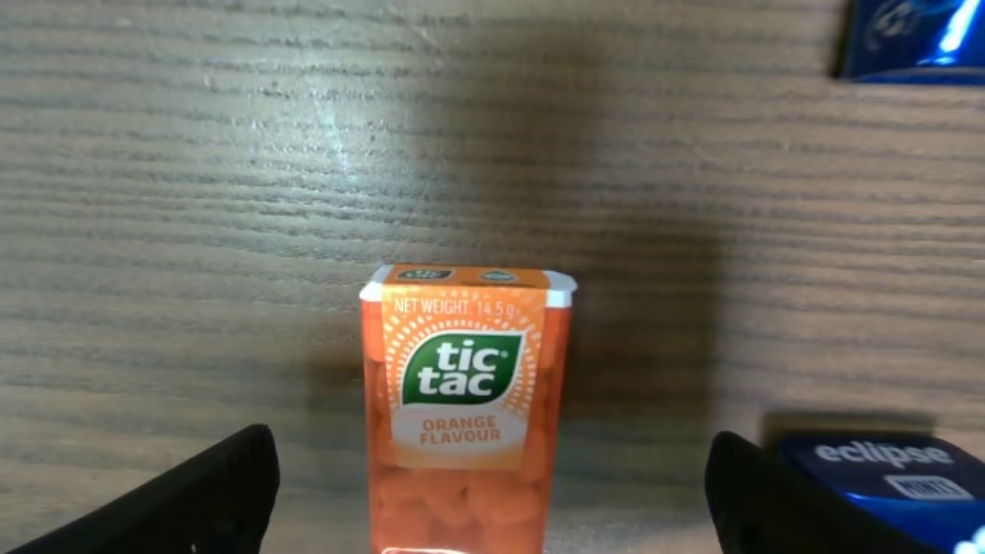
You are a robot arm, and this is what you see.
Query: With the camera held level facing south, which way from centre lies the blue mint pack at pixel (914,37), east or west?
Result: west
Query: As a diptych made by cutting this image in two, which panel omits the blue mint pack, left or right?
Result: left
